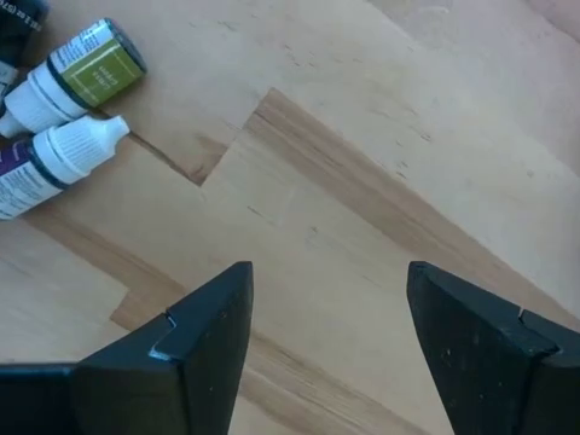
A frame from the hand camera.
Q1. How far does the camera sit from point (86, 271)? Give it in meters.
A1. roughly 0.139 m

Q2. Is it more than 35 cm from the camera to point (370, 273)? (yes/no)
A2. no

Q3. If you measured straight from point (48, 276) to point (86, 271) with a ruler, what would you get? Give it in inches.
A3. roughly 0.5 in

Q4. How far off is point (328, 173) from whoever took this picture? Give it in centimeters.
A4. roughly 14.2 cm

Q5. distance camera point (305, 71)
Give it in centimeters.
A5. roughly 13.8 cm

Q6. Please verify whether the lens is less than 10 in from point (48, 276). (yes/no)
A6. yes

